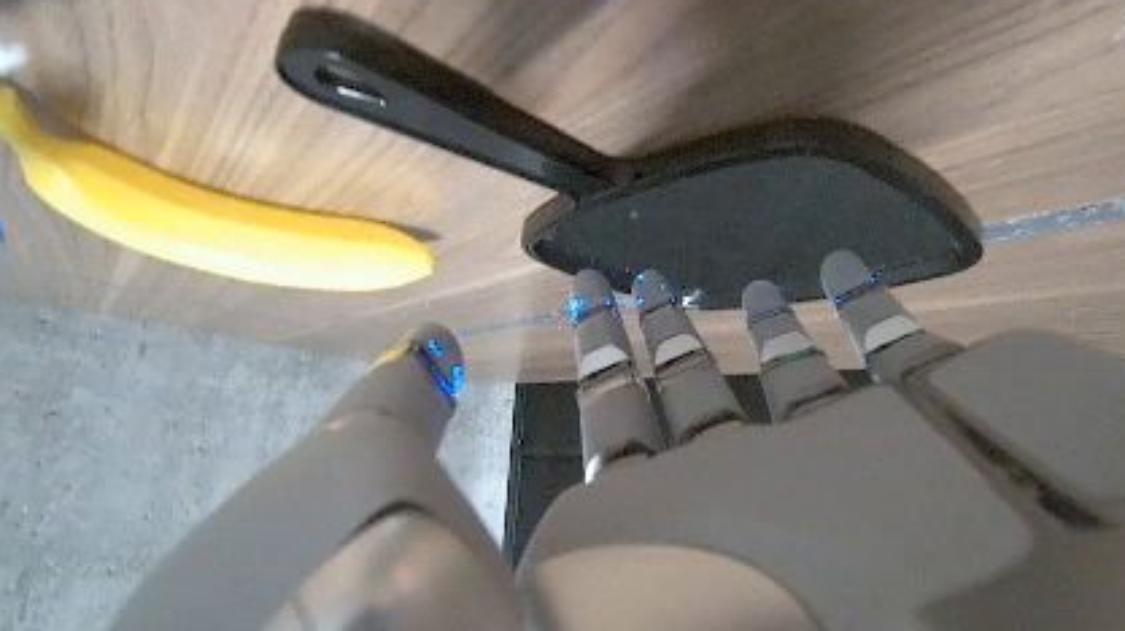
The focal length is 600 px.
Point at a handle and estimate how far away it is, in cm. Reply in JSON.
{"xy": [360, 71], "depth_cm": 17.3}
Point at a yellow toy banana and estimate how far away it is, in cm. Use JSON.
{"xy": [246, 238], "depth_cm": 29.5}
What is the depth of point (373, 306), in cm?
51.7
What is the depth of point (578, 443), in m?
0.878
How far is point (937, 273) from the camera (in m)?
0.277
